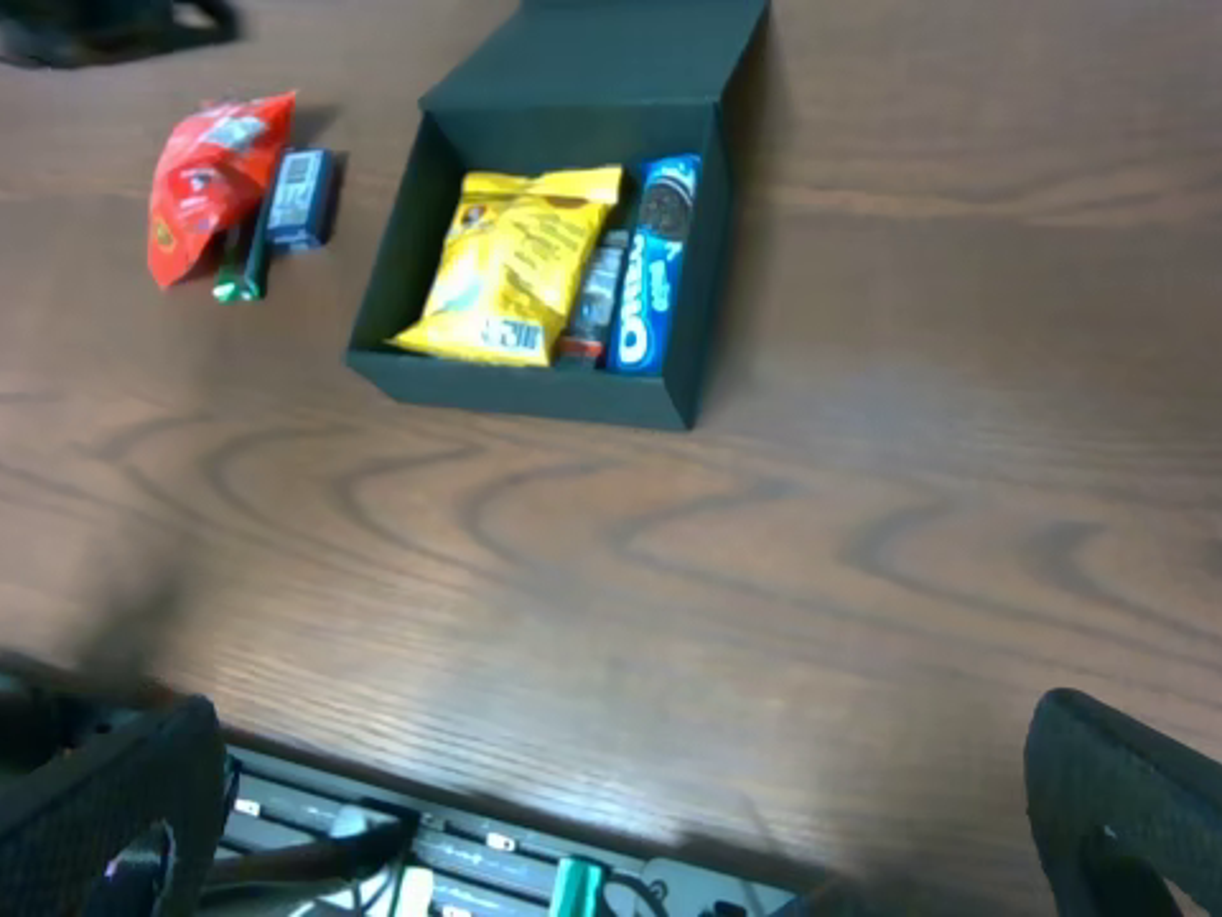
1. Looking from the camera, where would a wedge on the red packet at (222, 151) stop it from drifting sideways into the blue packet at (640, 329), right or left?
right
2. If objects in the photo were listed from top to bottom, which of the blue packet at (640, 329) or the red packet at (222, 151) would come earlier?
the red packet
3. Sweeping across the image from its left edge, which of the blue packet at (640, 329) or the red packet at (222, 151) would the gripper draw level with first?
the red packet
